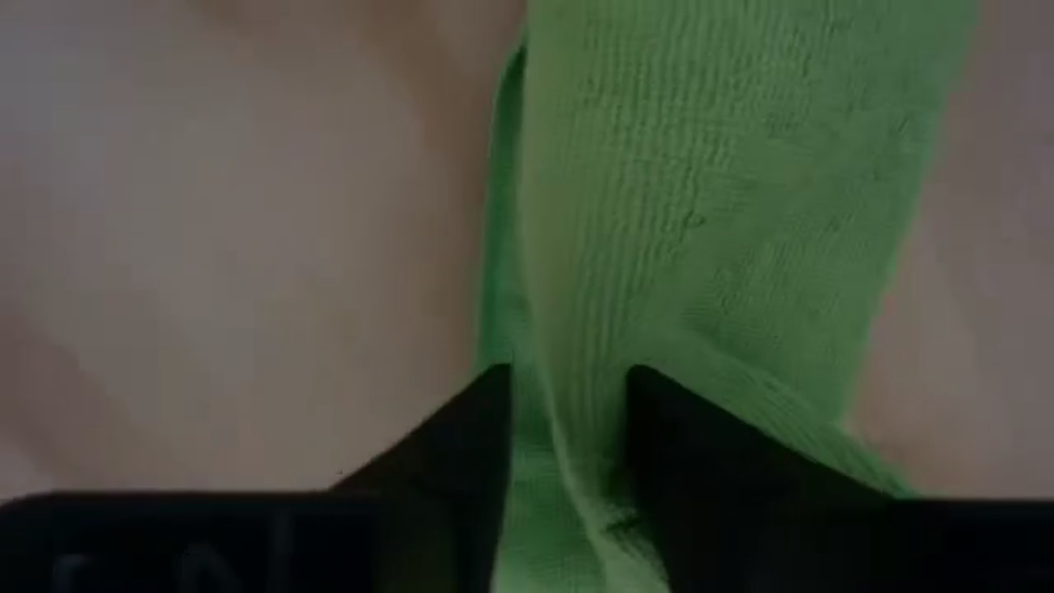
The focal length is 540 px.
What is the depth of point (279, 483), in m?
0.14
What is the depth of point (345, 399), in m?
0.14
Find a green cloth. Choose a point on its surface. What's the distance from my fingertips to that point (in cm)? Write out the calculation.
Where the fingertips would meet: pixel (580, 395), depth ~ 11.0 cm
Green cloth: pixel (715, 124), depth ~ 12.0 cm
Forward = object depth - fingertip depth = 12.0 - 11.0 = 1.0 cm
Right of the fingertips ~ 3.2 cm
Down from the fingertips ~ -5.9 cm
Straight-line distance = sqrt(forward**2 + right**2 + down**2) = sqrt(1.0**2 + 3.2**2 + (-5.9)**2) = 6.8 cm
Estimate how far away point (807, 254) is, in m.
0.14
